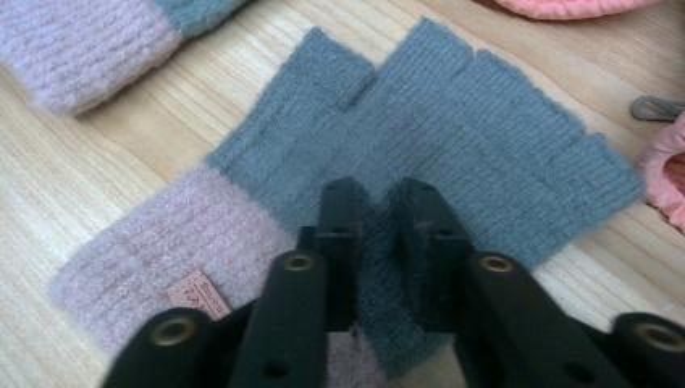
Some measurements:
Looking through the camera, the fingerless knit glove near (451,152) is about 10.3 cm away.
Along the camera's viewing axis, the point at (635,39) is 14.0 cm out.
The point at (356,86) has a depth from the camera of 11.2 cm.
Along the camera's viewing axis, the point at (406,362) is 8.7 cm out.
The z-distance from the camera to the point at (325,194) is 9.1 cm.
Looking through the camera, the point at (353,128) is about 10.7 cm away.
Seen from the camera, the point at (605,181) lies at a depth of 9.5 cm.
